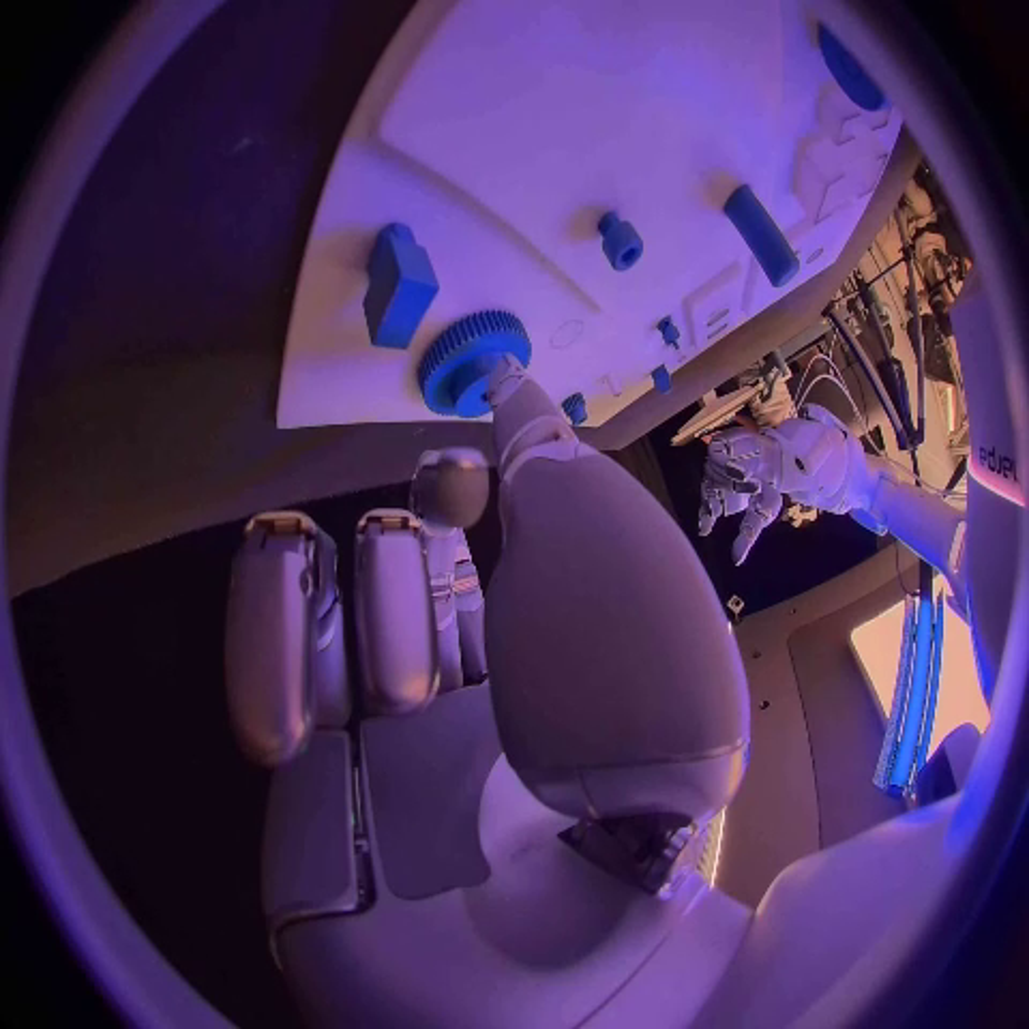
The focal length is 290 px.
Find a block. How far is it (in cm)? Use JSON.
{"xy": [399, 281], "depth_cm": 6.3}
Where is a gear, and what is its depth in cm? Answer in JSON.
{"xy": [470, 359], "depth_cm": 12.8}
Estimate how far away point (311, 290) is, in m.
0.072
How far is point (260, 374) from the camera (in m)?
0.093
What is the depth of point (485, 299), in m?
0.114
